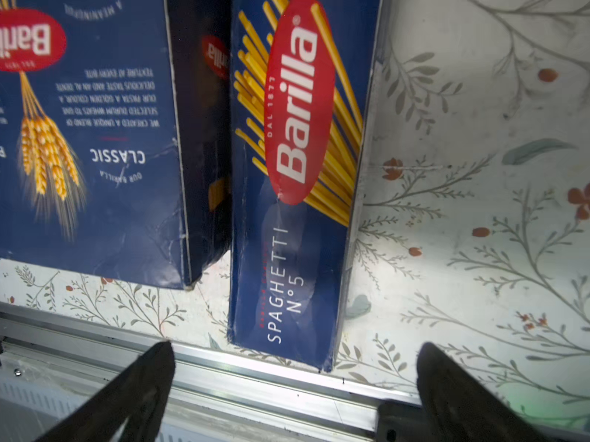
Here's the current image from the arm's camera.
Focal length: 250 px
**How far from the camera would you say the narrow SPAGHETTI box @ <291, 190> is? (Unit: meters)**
0.123 m

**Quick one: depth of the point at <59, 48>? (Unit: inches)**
3.7 in

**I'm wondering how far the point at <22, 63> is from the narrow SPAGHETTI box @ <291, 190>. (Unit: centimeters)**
12.2 cm

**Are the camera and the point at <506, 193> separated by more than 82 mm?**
yep

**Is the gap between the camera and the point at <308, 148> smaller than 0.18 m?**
yep

